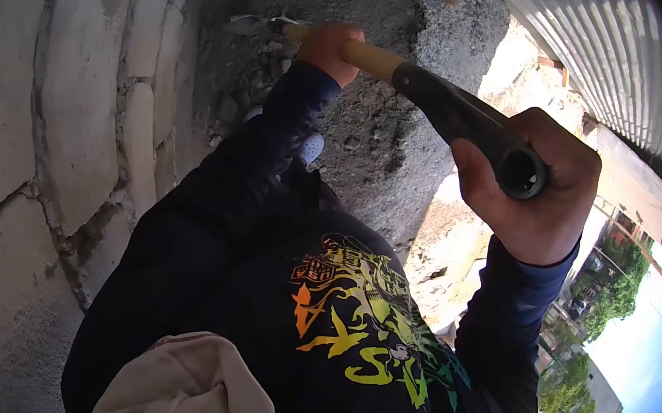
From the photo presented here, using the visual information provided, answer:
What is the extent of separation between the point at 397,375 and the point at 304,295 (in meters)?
0.101

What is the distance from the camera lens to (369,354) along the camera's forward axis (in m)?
0.161

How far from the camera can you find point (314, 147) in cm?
127.0

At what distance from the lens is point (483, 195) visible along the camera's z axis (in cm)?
12.6

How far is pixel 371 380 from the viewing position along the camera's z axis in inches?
5.51

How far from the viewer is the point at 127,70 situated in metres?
0.294

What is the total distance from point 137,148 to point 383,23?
98.2cm

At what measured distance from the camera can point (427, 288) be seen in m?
2.365

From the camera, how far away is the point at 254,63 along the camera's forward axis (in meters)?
1.013

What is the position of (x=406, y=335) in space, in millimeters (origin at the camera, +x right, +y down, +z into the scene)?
(68, 111, 203)

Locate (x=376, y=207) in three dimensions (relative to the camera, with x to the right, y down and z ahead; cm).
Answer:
(26.0, 0.5, 146.8)

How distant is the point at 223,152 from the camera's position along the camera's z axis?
11.76 inches

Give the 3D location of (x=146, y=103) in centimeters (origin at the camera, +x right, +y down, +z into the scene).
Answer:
(-38.9, -23.0, 42.7)

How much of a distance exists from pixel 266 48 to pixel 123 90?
0.814m

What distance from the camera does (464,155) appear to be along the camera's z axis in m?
0.134
